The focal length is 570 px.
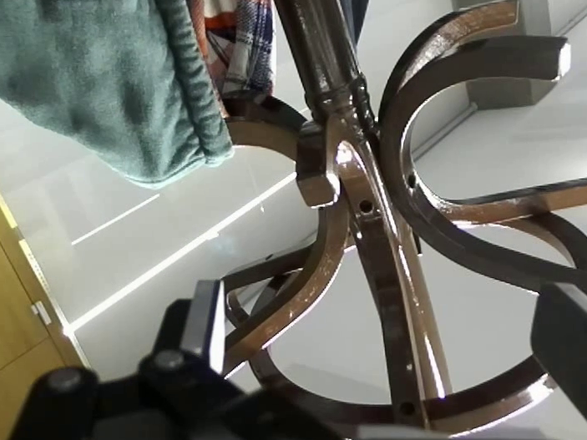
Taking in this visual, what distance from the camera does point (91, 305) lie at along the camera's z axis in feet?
8.33

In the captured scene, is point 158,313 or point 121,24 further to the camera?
point 158,313

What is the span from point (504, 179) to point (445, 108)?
52.01 inches

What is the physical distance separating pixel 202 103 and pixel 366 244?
151 mm

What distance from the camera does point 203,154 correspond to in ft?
1.15

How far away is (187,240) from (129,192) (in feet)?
1.41

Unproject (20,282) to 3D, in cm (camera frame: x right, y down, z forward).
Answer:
(-106.0, 24.3, 216.2)

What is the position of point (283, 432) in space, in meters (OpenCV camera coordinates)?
(-0.002, 0.034, 0.092)

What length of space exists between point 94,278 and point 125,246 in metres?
0.21

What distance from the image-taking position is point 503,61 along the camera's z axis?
0.35m

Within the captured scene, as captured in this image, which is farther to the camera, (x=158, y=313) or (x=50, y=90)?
(x=158, y=313)

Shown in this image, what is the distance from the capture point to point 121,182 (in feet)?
8.65

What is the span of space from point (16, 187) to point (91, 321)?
2.260 feet

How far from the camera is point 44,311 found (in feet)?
7.32

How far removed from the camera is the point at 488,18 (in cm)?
39.1

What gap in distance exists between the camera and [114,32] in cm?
28.8

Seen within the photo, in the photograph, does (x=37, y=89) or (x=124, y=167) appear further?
(x=124, y=167)

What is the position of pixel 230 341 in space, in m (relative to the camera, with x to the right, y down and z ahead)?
(-0.048, 0.092, 0.430)

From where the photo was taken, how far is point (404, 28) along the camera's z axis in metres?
4.21

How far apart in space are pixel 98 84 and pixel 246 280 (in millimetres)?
312

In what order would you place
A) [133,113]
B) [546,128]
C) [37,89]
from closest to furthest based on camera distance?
[37,89], [133,113], [546,128]

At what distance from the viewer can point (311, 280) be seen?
42.2 cm

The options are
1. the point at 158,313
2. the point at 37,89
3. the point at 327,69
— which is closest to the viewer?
the point at 37,89
